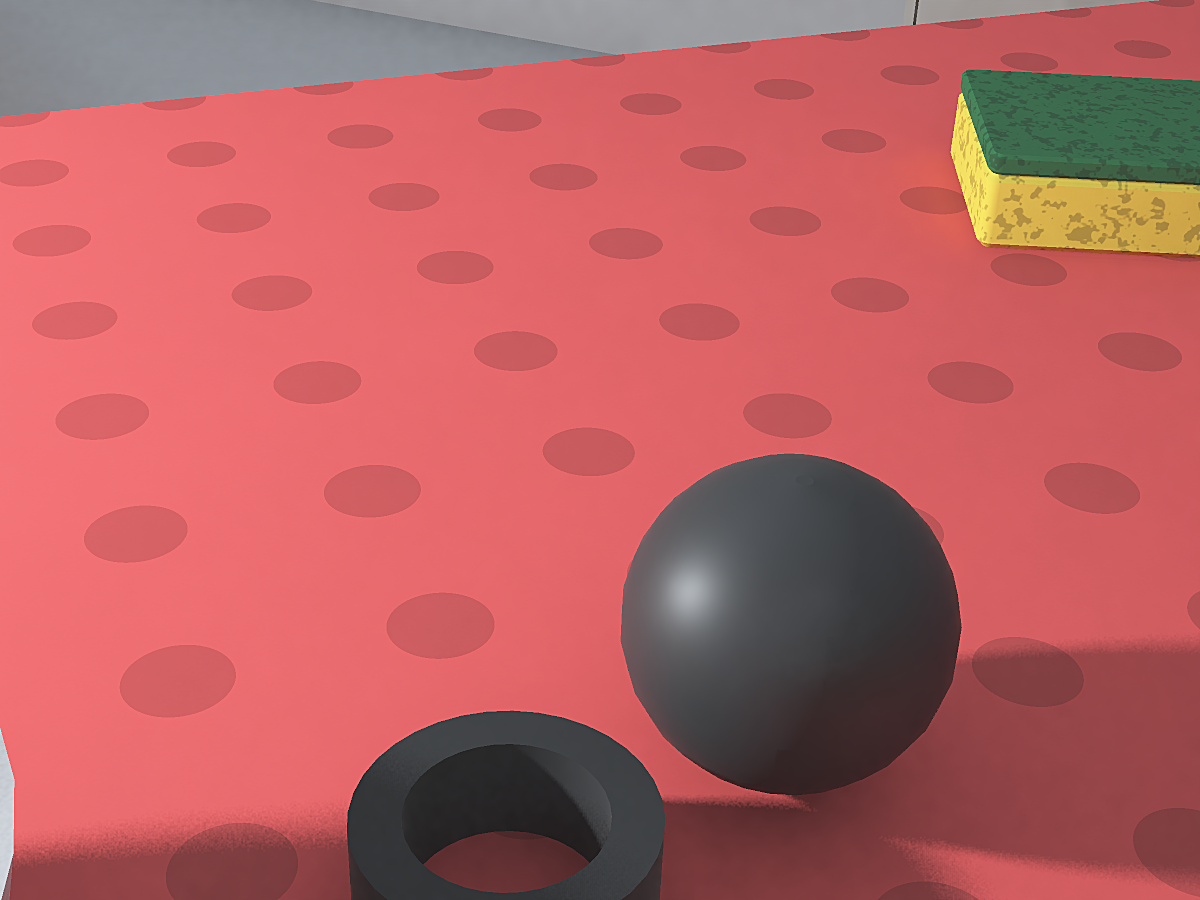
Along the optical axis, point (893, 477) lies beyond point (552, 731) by 4.1 inches.
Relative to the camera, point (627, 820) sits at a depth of 10.2 inches.
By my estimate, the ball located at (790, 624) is 10.2 inches from the camera.
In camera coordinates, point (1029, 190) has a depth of 18.7 inches.
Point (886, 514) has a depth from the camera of 10.7 inches.
